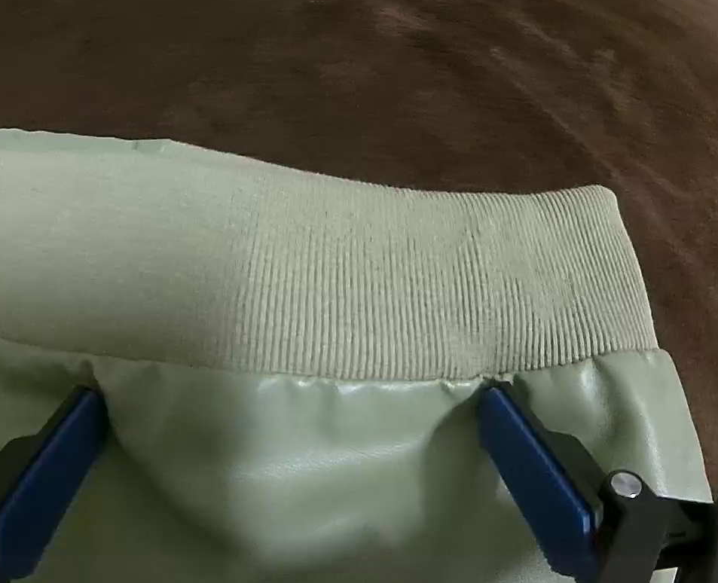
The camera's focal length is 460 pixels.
Between the surface at (x=133, y=304) and the brown bed at (x=370, y=39), how much farther out is the latter? about 59mm
What is the distance between the surface at (x=434, y=264) and the brown bed at (x=370, y=39), measured point to point? about 107mm
Compared with the surface at (x=360, y=310), is the surface at (x=347, y=81) farther from the camera? yes
